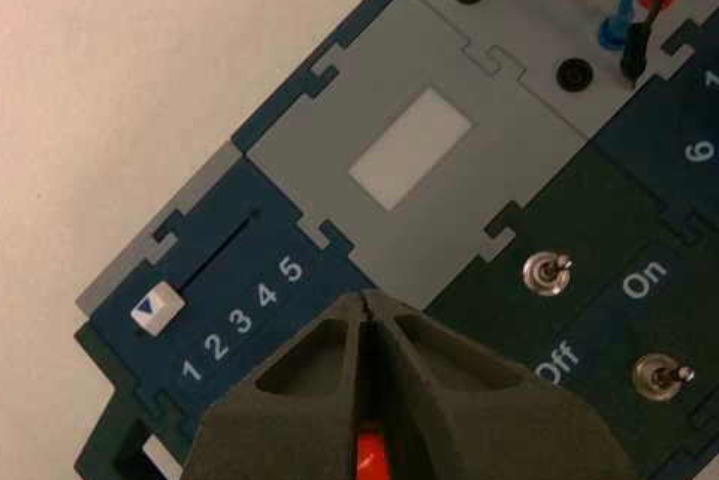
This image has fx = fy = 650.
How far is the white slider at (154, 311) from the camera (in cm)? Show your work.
True span ≈ 2.1 cm
Edge pixels: (139, 327), (176, 290)
Apparent span = √((176 - 139)² + (327 - 290)²) = 52 px
Distance from the camera = focal length · true span / apparent span = 650 · 2.1 / 52 = 26.2 cm
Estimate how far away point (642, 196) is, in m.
0.248
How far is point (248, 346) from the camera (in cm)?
26.9
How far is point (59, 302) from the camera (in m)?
0.382
